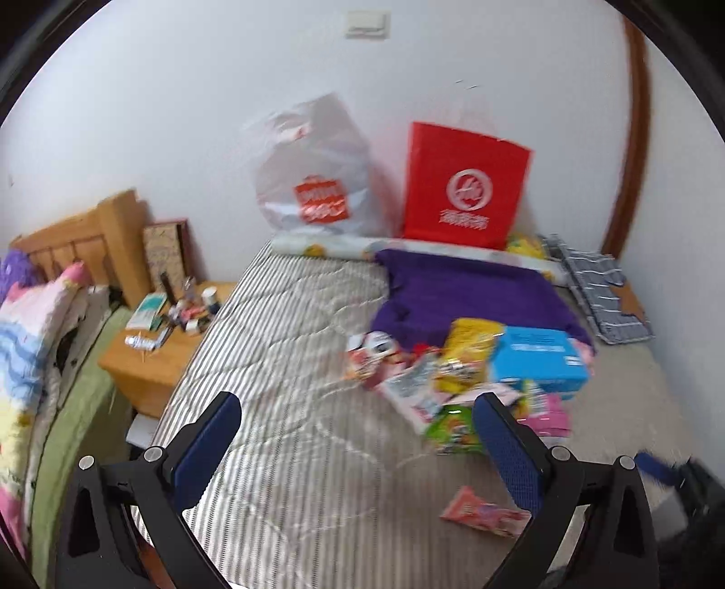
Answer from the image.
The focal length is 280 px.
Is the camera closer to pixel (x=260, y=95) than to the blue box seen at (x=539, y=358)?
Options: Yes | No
No

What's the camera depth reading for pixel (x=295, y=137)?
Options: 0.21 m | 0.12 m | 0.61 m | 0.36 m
0.36 m

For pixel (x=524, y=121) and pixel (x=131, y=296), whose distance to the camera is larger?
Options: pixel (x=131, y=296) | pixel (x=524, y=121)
pixel (x=131, y=296)

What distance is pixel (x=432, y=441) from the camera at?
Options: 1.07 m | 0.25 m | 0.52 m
0.25 m

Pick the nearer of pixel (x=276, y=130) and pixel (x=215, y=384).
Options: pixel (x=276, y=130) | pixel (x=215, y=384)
pixel (x=215, y=384)

